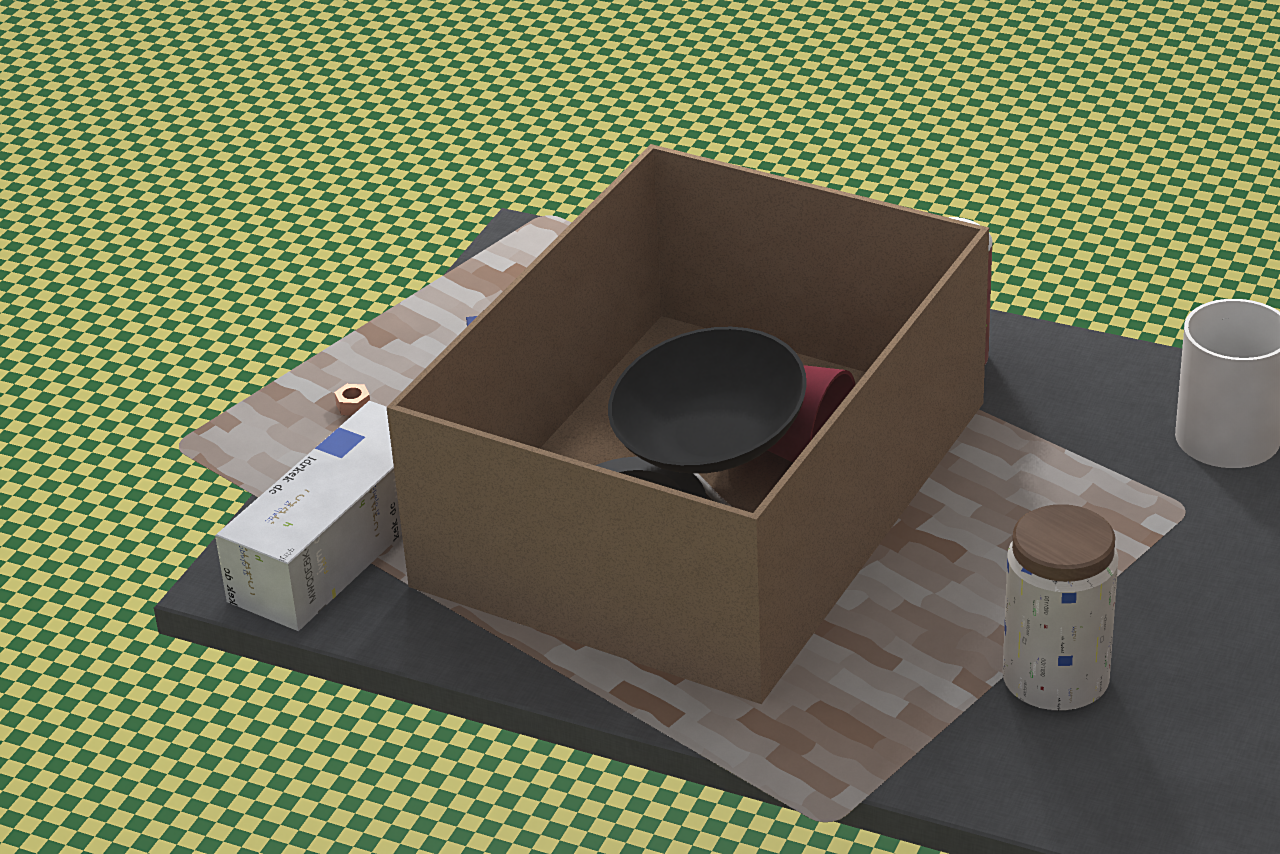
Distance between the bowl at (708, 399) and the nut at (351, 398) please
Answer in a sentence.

Measured point to point, the bowl at (708, 399) and the nut at (351, 398) are 1.0 feet apart.

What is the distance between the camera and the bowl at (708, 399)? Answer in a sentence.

From the lens, the bowl at (708, 399) is about 7.3 feet away.

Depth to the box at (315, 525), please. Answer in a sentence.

The depth of the box at (315, 525) is 6.9 feet.

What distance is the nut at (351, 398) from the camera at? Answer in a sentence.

Looking through the camera, the nut at (351, 398) is about 7.7 feet away.

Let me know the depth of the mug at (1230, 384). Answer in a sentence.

The z-distance from the camera to the mug at (1230, 384) is 7.1 feet.

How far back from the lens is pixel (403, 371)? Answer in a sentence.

Seen from the camera, pixel (403, 371) lies at a depth of 7.8 feet.

